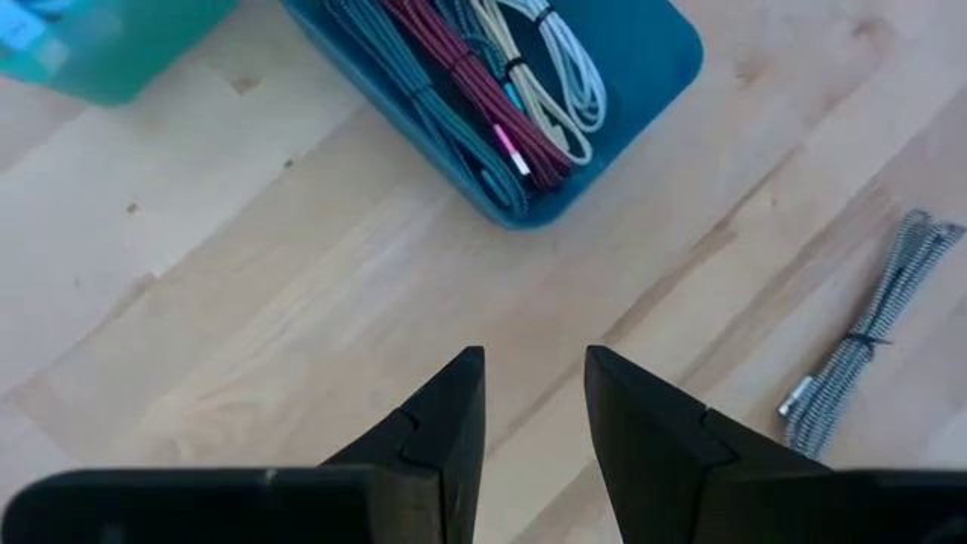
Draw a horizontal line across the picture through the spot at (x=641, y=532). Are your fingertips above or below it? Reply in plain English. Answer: The fingertips appear above the spot at (x=641, y=532) in the picture.
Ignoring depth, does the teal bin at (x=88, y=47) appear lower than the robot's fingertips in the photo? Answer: No.
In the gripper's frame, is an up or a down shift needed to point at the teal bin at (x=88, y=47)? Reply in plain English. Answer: For pointing at the teal bin at (x=88, y=47), the required vertical shift in the end effector's frame is up.
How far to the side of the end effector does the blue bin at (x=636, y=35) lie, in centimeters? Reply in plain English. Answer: Lining my fingers up with the blue bin at (x=636, y=35) takes a sideways move of 6 cm to the right.
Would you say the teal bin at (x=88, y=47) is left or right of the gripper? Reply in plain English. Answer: Compared with the jaws, the teal bin at (x=88, y=47) is off to the left.
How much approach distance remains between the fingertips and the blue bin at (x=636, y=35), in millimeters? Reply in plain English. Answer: The along-axis distance from the fingertips to the blue bin at (x=636, y=35) works out to 172 mm.
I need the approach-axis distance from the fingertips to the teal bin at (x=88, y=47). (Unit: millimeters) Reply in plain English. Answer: The approach-axis offset between the TCP and the teal bin at (x=88, y=47) is 143 mm.
